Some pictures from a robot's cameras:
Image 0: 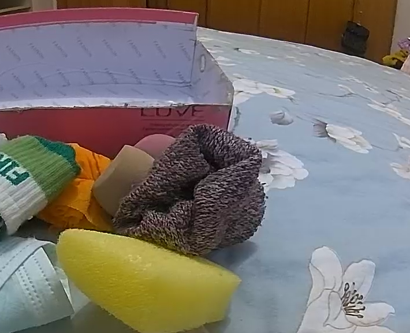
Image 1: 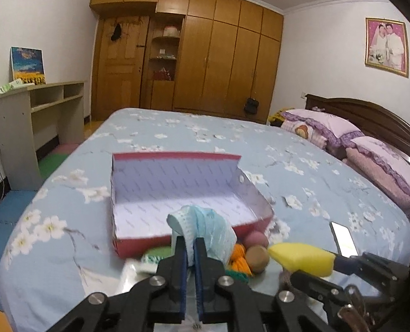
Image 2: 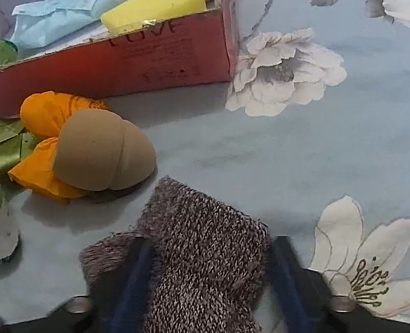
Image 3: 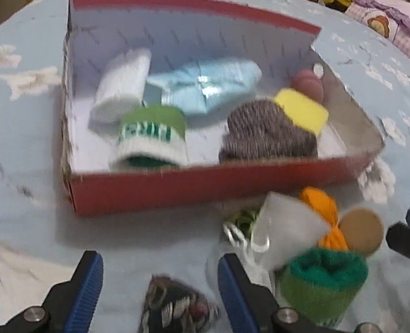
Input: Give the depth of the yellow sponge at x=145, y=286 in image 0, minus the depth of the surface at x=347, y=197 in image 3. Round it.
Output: -14 centimetres
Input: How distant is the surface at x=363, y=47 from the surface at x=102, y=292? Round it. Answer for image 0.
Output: ~309 centimetres
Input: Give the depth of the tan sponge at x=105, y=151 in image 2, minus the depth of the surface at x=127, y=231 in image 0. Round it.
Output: -2 centimetres
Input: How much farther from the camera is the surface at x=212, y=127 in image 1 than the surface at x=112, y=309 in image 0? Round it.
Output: 103 centimetres
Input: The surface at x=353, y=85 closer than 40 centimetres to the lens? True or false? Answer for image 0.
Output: False
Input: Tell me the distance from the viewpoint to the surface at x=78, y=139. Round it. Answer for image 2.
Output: ~14 centimetres
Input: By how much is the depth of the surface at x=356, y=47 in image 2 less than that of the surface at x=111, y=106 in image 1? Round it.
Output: 288 centimetres
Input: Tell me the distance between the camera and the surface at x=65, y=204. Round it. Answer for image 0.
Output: ~18 centimetres
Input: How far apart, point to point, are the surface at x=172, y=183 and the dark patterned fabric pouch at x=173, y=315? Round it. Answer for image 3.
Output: ~8 centimetres
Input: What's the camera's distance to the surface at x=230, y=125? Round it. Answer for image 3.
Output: ~24 centimetres
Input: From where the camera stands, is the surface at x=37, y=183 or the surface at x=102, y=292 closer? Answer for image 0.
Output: The surface at x=102, y=292
